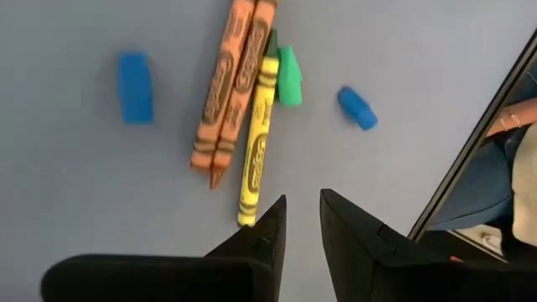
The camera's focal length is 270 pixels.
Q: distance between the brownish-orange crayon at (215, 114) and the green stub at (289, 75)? approximately 3.5 centimeters
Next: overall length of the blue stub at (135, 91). approximately 2.5 centimeters
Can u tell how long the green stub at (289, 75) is approximately 2.4 centimeters
